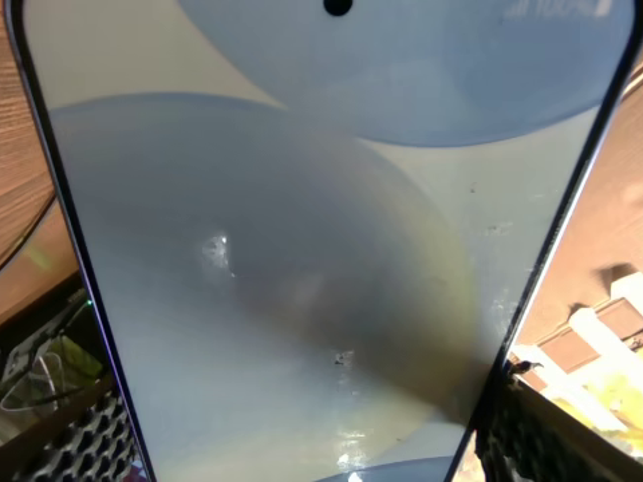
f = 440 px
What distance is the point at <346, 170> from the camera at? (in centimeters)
Somewhere near 6.3 centimeters.

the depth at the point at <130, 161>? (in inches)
Close to 2.4 inches.

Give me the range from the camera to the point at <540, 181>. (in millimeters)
I'd say 65 millimeters.

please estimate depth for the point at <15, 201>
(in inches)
I'd estimate 11.3 inches.

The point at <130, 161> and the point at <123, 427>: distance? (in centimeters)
About 6.5 centimeters, straight-line.

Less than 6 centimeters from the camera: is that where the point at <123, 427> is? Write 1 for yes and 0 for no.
0

